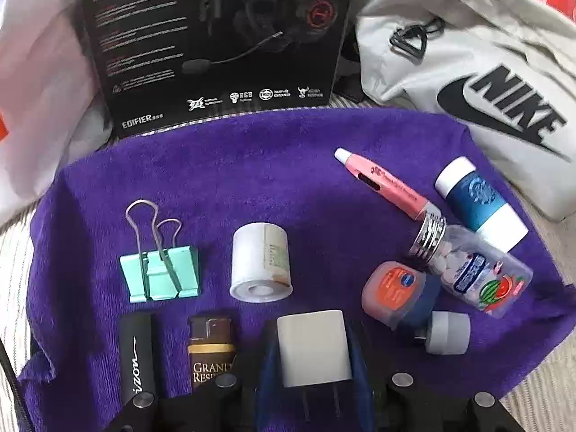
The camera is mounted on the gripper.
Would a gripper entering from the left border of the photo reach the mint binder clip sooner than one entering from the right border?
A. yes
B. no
A.
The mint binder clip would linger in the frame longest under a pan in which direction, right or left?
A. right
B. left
B.
